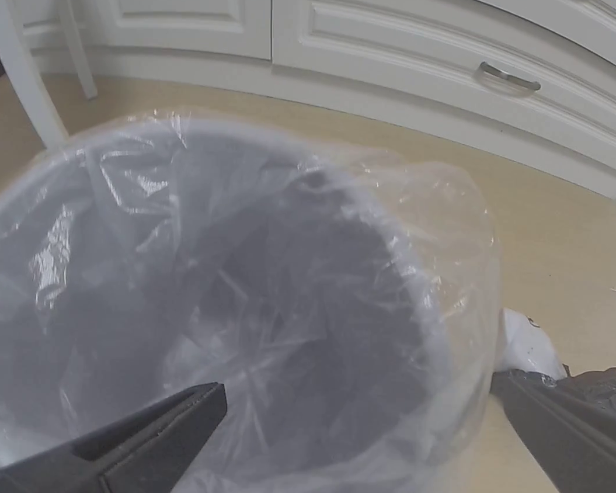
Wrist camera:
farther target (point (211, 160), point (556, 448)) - point (211, 160)
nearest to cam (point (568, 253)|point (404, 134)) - point (568, 253)
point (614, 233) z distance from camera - 42.3 centimetres
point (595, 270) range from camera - 38.0 centimetres
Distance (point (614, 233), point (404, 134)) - 48.8 centimetres
